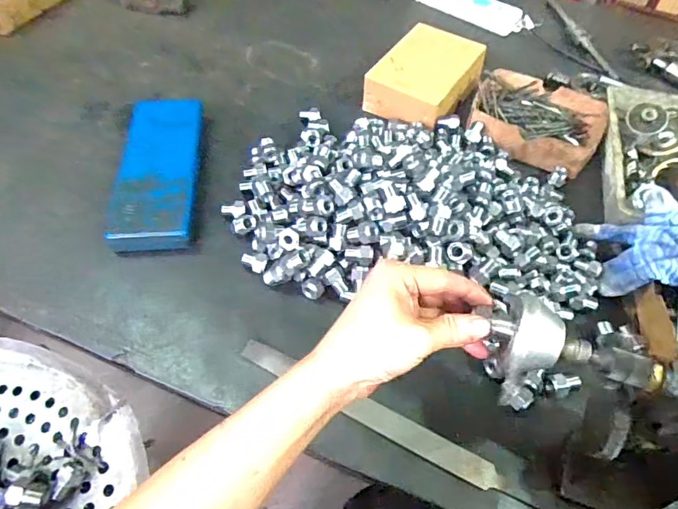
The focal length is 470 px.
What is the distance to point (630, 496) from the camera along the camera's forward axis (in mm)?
406

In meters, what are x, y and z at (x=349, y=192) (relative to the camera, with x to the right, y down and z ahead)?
(0.011, -0.065, 0.497)

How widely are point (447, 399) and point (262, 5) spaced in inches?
29.78

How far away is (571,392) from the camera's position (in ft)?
1.47

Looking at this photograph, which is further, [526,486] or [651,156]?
[651,156]

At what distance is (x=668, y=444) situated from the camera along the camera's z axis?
32.1 cm

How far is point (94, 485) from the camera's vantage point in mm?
443

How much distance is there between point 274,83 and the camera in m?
0.74

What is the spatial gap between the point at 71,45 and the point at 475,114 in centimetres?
66.6

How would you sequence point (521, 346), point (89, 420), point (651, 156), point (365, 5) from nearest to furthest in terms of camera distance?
point (521, 346) → point (89, 420) → point (651, 156) → point (365, 5)

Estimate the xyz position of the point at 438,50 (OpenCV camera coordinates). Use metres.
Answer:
(0.146, -0.301, 0.701)

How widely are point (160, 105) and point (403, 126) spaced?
0.34 metres

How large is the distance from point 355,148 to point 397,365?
31.8cm

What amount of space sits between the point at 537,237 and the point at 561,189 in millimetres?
122

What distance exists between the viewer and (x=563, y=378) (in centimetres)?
45.3

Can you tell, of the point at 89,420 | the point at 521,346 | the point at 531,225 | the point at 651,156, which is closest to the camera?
the point at 521,346

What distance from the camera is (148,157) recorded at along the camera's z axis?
0.58m

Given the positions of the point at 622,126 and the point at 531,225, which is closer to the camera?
the point at 531,225

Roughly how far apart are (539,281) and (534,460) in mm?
175

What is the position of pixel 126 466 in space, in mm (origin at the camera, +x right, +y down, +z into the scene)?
(-200, 200, 448)

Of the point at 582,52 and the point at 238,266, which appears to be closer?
the point at 238,266

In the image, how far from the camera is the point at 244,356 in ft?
1.55

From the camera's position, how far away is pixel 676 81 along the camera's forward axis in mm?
783
